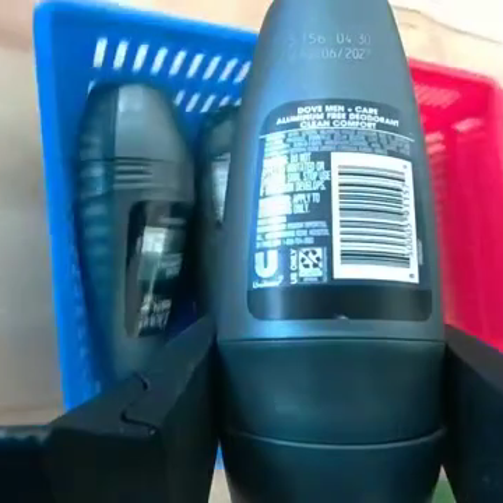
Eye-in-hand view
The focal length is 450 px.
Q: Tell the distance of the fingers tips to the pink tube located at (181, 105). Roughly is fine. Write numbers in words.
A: No pink tube visible.
